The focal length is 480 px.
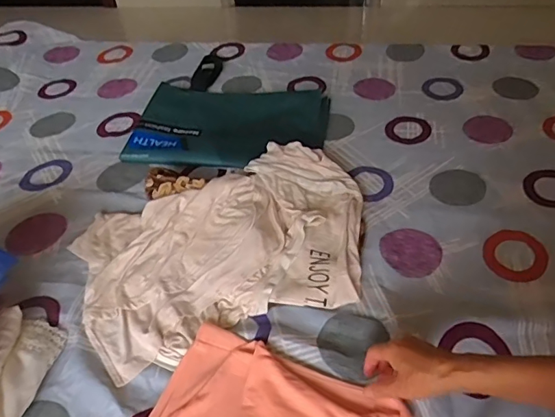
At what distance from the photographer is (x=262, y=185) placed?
784 millimetres

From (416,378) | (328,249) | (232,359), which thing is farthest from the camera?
(328,249)

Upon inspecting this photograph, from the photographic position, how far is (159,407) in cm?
55.6

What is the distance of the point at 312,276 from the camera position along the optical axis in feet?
2.189

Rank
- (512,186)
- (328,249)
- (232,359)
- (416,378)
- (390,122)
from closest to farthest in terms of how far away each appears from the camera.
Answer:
(416,378), (232,359), (328,249), (512,186), (390,122)

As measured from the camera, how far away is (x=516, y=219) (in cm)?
73.9

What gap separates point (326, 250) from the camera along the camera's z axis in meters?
0.704

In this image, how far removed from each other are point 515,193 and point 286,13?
5.819ft

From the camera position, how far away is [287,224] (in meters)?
0.737

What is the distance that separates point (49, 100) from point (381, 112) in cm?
73.7

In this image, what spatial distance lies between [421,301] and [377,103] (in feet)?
1.631

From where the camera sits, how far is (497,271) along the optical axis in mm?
678

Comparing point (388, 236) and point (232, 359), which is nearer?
point (232, 359)

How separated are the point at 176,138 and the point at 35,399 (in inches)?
19.80

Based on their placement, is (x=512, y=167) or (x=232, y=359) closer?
(x=232, y=359)

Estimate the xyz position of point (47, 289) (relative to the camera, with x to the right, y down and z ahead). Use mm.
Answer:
(-336, 118, 696)

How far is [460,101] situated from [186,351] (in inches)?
29.04

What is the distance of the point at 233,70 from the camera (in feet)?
3.743

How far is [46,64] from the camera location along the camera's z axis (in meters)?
1.185

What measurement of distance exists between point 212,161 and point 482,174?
47.2 cm

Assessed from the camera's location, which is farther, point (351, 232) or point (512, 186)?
point (512, 186)

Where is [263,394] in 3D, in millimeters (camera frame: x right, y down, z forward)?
(-16, 216, 556)

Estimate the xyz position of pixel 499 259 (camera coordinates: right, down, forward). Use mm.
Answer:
(320, 74, 688)
